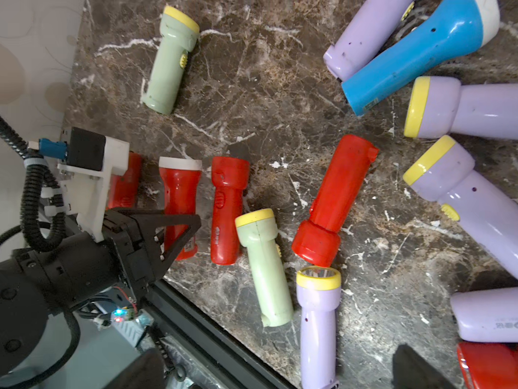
Which of the lilac flashlight seen at x=316, y=280 or the pale green flashlight seen at x=179, y=28 leaves more empty space between itself and the bottom of the image?
the pale green flashlight

Would a sideways shift to the camera's left take the gripper toward or away from the pale green flashlight seen at x=179, y=28?
toward

Which edge of the blue flashlight seen at x=461, y=26, right or left as the camera sees it, should a person grab to hold it at the end farthest from the gripper?
right

If a depth map placed the blue flashlight seen at x=461, y=26 at the distance where the pale green flashlight seen at x=179, y=28 really is, would the mapped distance for the blue flashlight seen at x=461, y=26 be too low or too high?
too high

If you flipped this picture across its horizontal axis, on which side of the lilac flashlight seen at x=316, y=280 would the blue flashlight seen at x=461, y=26 be: right or left?
right

If the lilac flashlight seen at x=316, y=280 is struck on the side facing toward the pale green flashlight seen at x=179, y=28, which way does it get knocked from the camera's view, right or left?
right

